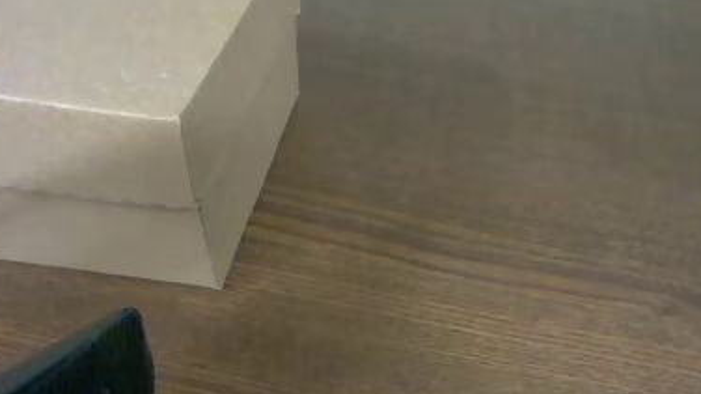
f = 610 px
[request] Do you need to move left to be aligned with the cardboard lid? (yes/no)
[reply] Yes
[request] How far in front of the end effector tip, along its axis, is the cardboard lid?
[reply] 14.5cm
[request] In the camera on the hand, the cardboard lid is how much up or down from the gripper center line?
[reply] Up by 1.4cm
